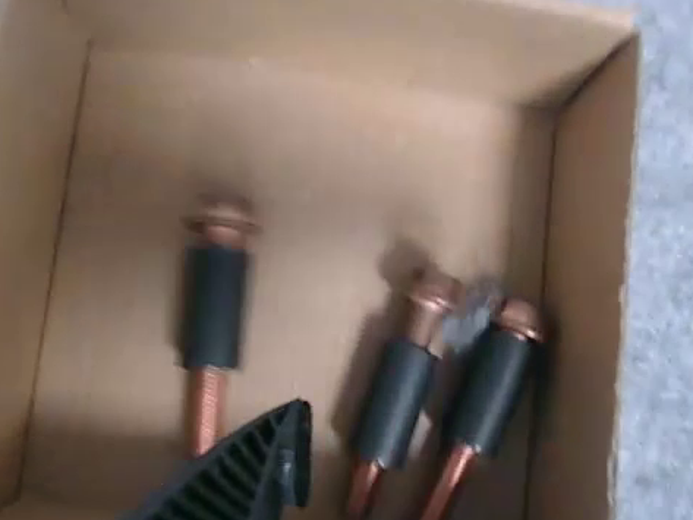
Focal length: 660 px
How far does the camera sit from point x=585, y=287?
18.4 cm
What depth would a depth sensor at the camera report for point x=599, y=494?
16.2 cm
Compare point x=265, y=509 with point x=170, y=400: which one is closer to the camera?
point x=265, y=509
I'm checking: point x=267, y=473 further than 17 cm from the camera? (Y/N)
N
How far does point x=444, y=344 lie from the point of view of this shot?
20.4 cm
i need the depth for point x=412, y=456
20.1 cm
